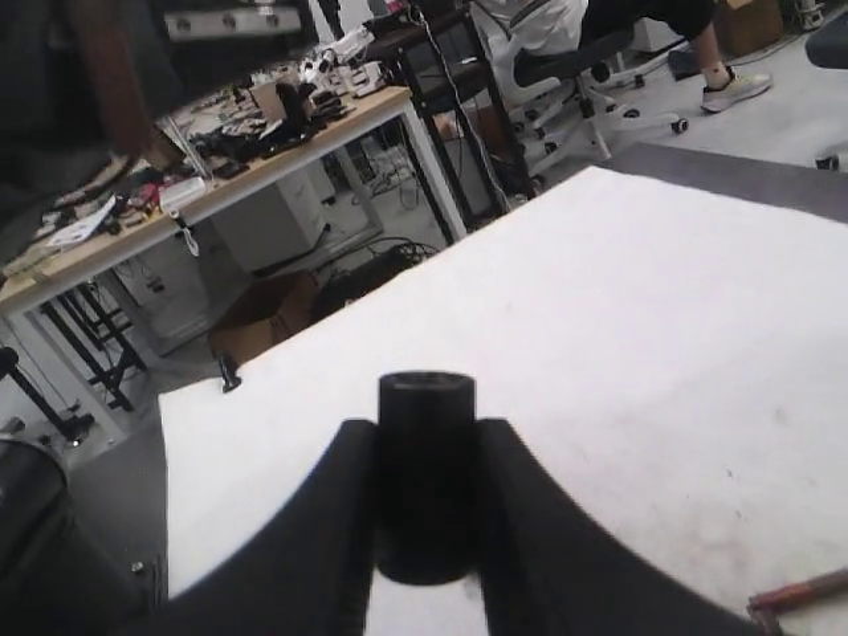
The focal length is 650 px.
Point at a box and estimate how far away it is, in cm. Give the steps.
Pixel: (274, 310)
Edges: (210, 346), (315, 285)
Apparent span = sqrt((315 - 210)**2 + (346 - 285)**2) = 121 px
Real span ~ 39.5 cm
Depth = focal length * real span / apparent span = 650 * 39.5 / 121 = 212.2 cm
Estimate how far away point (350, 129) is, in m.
1.718
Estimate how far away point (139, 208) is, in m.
1.764
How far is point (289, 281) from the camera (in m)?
2.204
